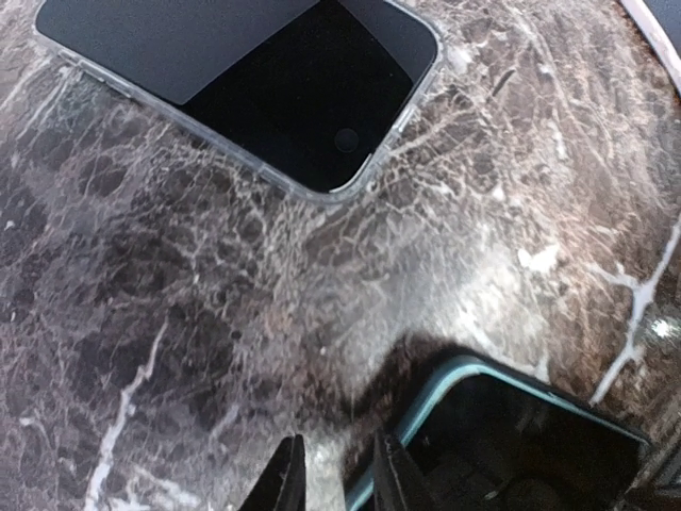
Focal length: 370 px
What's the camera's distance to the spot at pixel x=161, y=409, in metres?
0.109 m

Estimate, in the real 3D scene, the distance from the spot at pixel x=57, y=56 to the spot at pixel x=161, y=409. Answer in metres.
0.141 m

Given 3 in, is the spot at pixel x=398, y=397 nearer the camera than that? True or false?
False

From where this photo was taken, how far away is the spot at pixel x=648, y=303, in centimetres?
12.5 cm

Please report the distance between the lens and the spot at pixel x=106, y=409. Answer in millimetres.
108 mm

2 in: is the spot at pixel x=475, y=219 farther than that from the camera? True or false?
True

